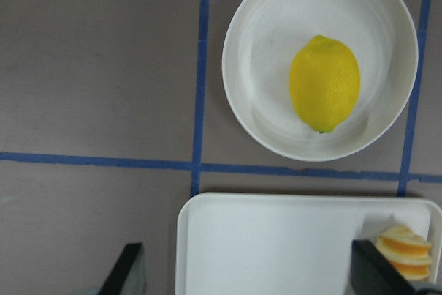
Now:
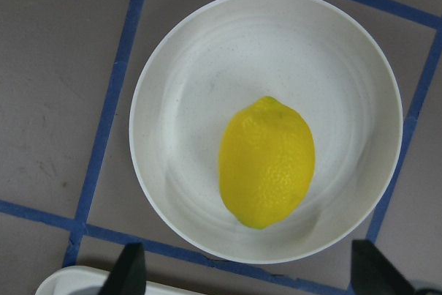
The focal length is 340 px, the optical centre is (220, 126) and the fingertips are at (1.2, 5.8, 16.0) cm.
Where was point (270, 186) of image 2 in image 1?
[333, 93]
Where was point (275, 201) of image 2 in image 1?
[339, 104]
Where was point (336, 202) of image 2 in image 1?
[378, 105]
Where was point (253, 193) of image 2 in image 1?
[323, 101]
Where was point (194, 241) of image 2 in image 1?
[284, 153]
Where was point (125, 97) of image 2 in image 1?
[211, 64]
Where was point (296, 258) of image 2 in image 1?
[359, 149]
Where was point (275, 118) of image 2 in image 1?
[327, 48]
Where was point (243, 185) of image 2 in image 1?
[315, 98]
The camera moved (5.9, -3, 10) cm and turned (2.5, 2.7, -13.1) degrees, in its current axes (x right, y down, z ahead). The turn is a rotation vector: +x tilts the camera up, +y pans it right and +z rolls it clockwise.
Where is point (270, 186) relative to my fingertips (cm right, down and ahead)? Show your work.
In image 1: (333, 93)
Lens distortion: small
With the camera's turn undone = (333, 93) rotated by (-2.5, -2.7, 13.1) degrees = (318, 132)
Shift in y = 132 - 186 = -54 px
Pixels from centre = 132 - 126 = 6 px
Depth = (focal length * move down - pixels from centre * move ahead) / shift = (340 * (-3) - 6 * 10) / (-54) = (-1020 - 60) / (-54) = -1080 / (-54) = 20.0 cm
Right of the camera = (x - centre x) * depth / focal length = (270 - 220) * 20.0 / 340 = 2.9 cm
Down from the camera = (y - centre y) * depth / focal length = (186 - 126) * 20.0 / 340 = 3.5 cm
From the fingertips = (right, down, depth) - fingertips = (2.9, 3.5, 20.0) - (1.2, 5.8, 16.0) = (1.7, -2.3, 4.0) cm
Between the fingers? no
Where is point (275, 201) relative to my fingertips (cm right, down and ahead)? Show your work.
In image 1: (339, 104)
Lens distortion: small
With the camera's turn undone = (339, 104) rotated by (-2.5, -2.7, 13.1) degrees = (322, 144)
Shift in y = 144 - 201 = -57 px
Pixels from centre = 144 - 126 = 18 px
Depth = (focal length * move down - pixels from centre * move ahead) / shift = (340 * (-3) - 18 * 10) / (-57) = (-1020 - 180) / (-57) = -1200 / (-57) = 21.1 cm
Right of the camera = (x - centre x) * depth / focal length = (275 - 220) * 21.1 / 340 = 3.4 cm
Down from the camera = (y - centre y) * depth / focal length = (201 - 126) * 21.1 / 340 = 4.7 cm
From the fingertips = (right, down, depth) - fingertips = (3.4, 4.7, 21.1) - (1.2, 5.8, 16.0) = (2.2, -1.1, 5.1) cm
Between the fingers? no
